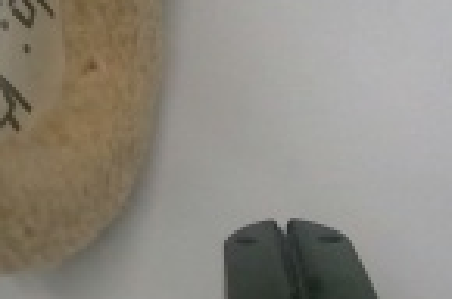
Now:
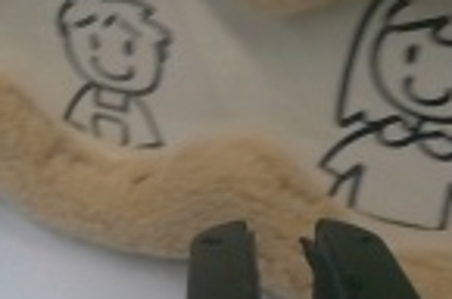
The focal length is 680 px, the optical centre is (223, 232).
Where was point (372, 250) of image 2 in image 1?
on the gripper
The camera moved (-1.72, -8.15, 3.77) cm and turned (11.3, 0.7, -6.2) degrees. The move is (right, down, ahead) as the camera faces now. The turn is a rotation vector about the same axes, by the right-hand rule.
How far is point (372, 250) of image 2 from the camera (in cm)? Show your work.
Same point in image 1: it moves with the camera, so can't triangulate
Depth ≈ 10.0 cm
